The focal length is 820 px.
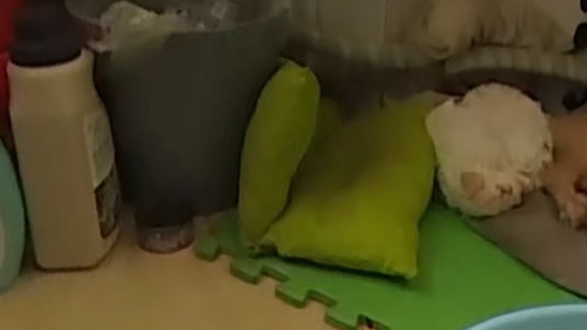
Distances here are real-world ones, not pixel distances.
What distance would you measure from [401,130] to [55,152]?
426 mm

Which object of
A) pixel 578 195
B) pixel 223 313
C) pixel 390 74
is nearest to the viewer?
pixel 223 313

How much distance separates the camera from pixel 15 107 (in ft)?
2.725

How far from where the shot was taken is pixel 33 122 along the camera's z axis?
833 millimetres

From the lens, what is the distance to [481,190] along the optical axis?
949 millimetres

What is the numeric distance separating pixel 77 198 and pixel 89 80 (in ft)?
0.418

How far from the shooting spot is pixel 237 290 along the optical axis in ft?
2.889

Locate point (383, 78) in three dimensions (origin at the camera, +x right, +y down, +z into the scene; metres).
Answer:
(0.131, -0.127, 1.192)

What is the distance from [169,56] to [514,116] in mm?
459

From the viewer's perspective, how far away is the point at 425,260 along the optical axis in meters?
0.881

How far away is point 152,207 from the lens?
1012 millimetres

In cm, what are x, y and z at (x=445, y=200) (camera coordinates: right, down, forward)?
(19.5, 4.6, 104.3)

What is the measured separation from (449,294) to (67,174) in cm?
41.9

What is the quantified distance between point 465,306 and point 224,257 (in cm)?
27.0

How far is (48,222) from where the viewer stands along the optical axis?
891 millimetres

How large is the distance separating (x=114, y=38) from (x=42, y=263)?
0.262 meters

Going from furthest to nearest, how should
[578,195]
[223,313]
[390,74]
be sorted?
1. [390,74]
2. [578,195]
3. [223,313]

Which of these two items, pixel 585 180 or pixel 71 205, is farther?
pixel 585 180

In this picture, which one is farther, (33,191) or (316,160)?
(316,160)

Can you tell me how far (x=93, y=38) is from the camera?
0.865 meters

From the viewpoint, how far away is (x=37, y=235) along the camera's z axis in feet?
2.948

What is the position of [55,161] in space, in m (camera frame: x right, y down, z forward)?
(-0.244, -0.004, 0.854)

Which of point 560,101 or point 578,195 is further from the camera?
point 560,101
